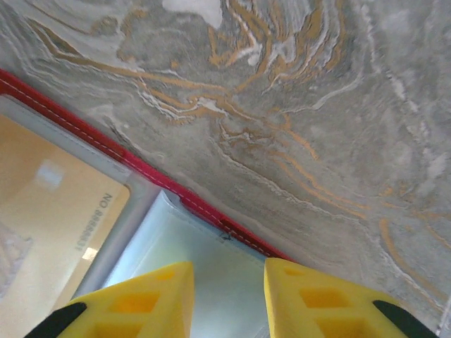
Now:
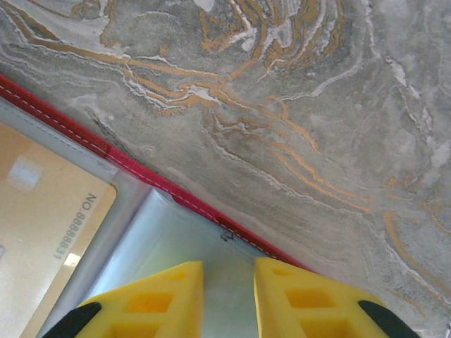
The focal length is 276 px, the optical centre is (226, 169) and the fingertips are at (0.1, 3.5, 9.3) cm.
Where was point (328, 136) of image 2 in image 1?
[328, 147]
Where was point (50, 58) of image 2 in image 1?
[72, 71]
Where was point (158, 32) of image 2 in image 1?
[170, 47]
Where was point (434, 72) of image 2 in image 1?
[433, 87]
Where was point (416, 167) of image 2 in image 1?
[412, 178]
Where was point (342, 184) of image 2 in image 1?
[340, 192]
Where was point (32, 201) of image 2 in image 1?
[56, 198]
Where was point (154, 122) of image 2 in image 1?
[165, 130]
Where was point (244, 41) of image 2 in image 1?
[250, 57]
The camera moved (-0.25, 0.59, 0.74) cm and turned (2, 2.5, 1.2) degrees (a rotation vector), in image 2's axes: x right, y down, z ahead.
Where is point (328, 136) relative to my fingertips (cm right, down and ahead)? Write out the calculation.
In image 1: (328, 147)
Lens distortion: small
Corrected for the turn = (328, 147) rotated by (-2, -2.5, -1.2) degrees = (314, 155)
Parallax in y = 155 - 136 = 19 px
Pixels from centre = 155 - 169 = -14 px
Depth = (focal length * move down - pixels from centre * move ahead) / parallax = (276 * 0.59 - (-14) * 0.74) / 19 = (162.84 - (-10.36)) / 19 = 173.2 / 19 = 9.1 cm
Right of the camera = (x - centre x) * depth / focal length = (328 - 226) * 9.1 / 276 = 3.4 cm
Down from the camera = (y - centre y) * depth / focal length = (136 - 169) * 9.1 / 276 = -1.1 cm
Offset = (right, down, depth) - fingertips = (3.4, -1.1, 9.1) - (0.1, 3.5, 9.3) = (3.3, -4.6, -0.2) cm
Between the fingers? no
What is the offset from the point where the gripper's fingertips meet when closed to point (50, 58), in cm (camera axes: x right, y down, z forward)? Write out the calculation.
In image 1: (72, 71)
Lens distortion: small
Corrected for the turn = (72, 71) rotated by (-2, -2.5, -1.2) degrees = (56, 83)
Parallax in y = 83 - 58 = 25 px
Pixels from centre = 83 - 169 = -86 px
Depth = (focal length * move down - pixels from centre * move ahead) / parallax = (276 * 0.59 - (-86) * 0.74) / 25 = (162.84 - (-63.64)) / 25 = 226.48 / 25 = 9.1 cm
Right of the camera = (x - centre x) * depth / focal length = (50 - 226) * 9.1 / 276 = -5.8 cm
Down from the camera = (y - centre y) * depth / focal length = (58 - 169) * 9.1 / 276 = -3.7 cm
Offset = (right, down, depth) - fingertips = (-5.8, -3.7, 9.1) - (0.1, 3.5, 9.3) = (-5.9, -7.2, -0.2) cm
Between the fingers? no
